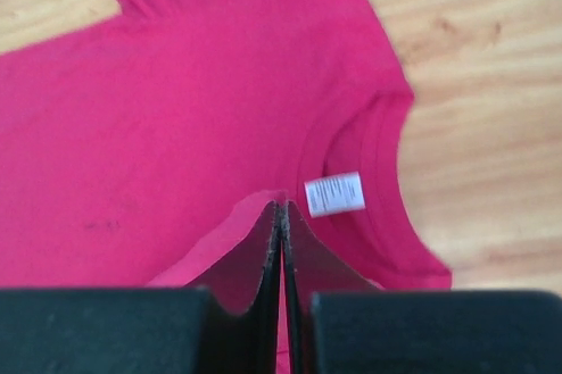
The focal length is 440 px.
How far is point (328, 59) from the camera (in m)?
0.360
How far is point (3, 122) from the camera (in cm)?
41.1
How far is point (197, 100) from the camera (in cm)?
37.6
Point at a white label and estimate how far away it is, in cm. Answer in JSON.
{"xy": [331, 194], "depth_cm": 33.4}
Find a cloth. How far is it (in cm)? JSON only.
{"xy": [91, 151], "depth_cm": 38.7}
